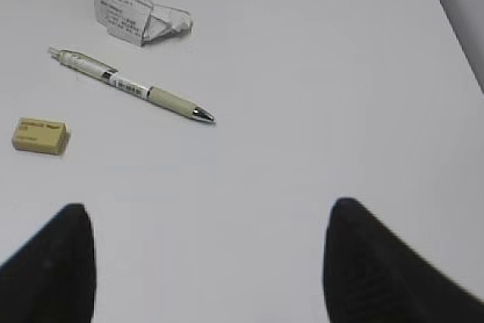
- What's the sideways correction so the jaws line up with the pen at [73, 59]?
- I'd say 10 centimeters to the left.
- Looking at the image, does the eraser at [35, 135] sit to the right of the end effector? Reply YES or NO.
- NO
- What is the distance that the fingertips are from the paper at [128, 13]?
- Close to 36 centimeters.
- what's the forward distance to the eraser at [35, 135] from the fingertips along the gripper's pointing direction
- I'd say 26 centimeters.
- Looking down the gripper's axis, how far ahead of the tips is the pen at [73, 59]?
- 33 centimeters more.
